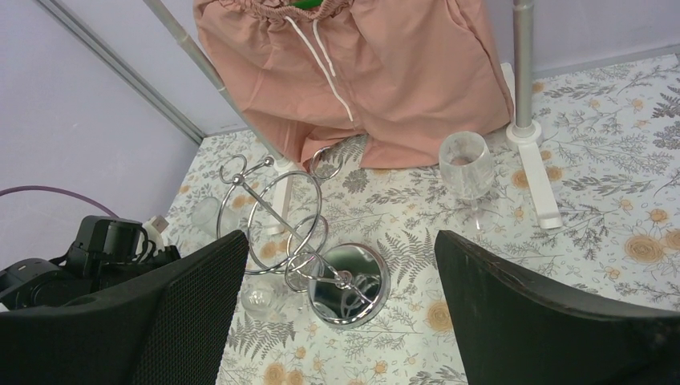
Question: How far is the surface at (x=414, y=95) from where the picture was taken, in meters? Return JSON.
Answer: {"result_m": 0.519}

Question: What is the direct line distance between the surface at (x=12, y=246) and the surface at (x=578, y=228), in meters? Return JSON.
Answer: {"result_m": 1.013}

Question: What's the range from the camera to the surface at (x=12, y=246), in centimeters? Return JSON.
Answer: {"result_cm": 67.7}

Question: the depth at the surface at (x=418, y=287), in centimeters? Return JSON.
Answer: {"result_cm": 55.2}

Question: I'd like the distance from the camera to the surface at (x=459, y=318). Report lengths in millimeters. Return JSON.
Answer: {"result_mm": 123}

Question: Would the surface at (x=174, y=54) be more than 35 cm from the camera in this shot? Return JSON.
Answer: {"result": true}

